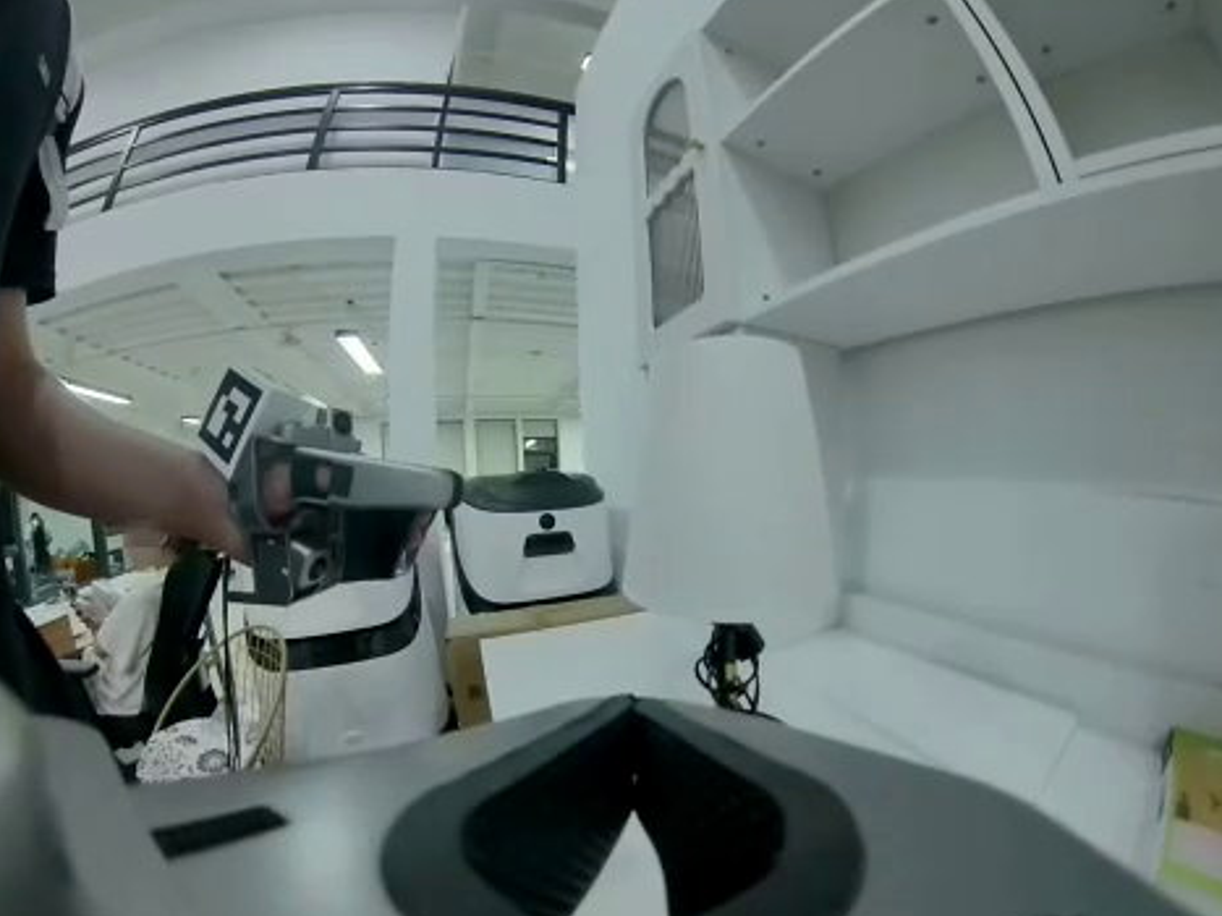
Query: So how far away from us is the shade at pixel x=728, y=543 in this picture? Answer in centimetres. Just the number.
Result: 22.9
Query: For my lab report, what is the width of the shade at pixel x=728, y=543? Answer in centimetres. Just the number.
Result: 12.1
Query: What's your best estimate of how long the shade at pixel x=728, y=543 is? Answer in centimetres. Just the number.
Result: 17.3
